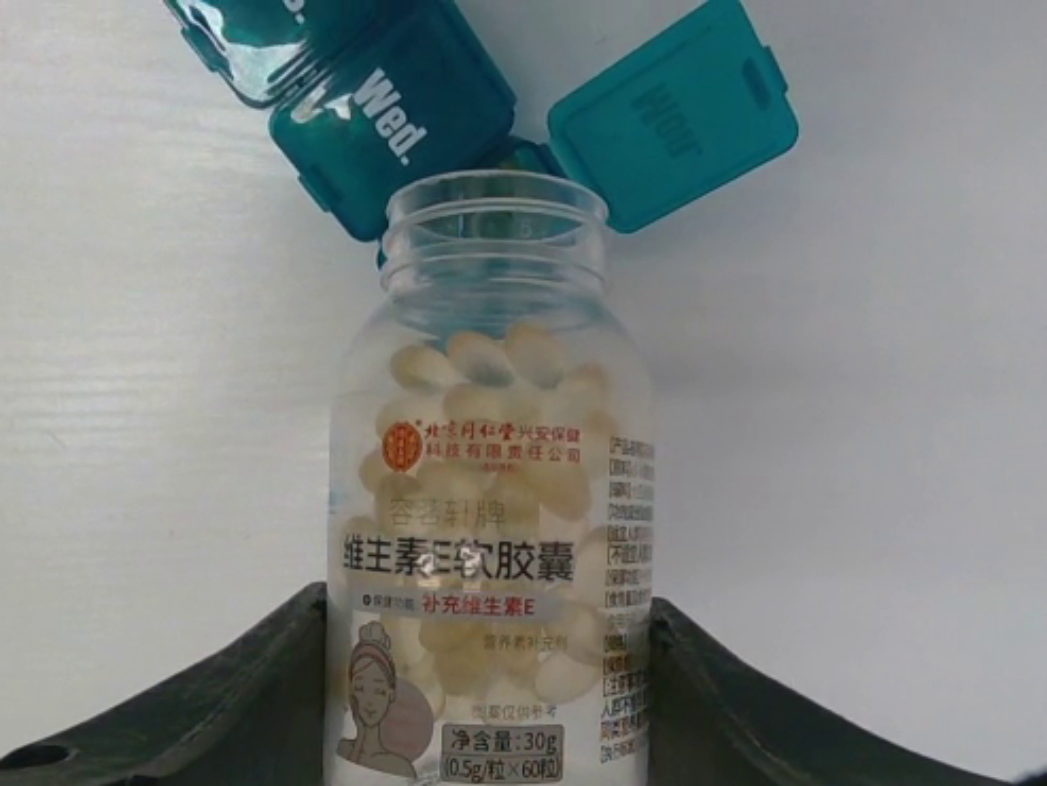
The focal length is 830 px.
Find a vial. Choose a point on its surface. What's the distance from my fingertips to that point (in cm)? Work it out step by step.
Where the fingertips would meet: pixel (486, 609), depth ≈ 14.9 cm
Vial: pixel (491, 451), depth ≈ 10.8 cm
Forward = object depth − fingertip depth = 10.8 − 14.9 = -4.1 cm
Right of the fingertips ≈ 0.1 cm
Down from the fingertips ≈ -2.5 cm
Total distance = √(forward² + right² + down²) = √((-4.1)² + 0.1² + (-2.5)²) = 4.8 cm
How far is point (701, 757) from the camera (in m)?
0.093
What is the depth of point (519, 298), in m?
0.116
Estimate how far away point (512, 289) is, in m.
0.116
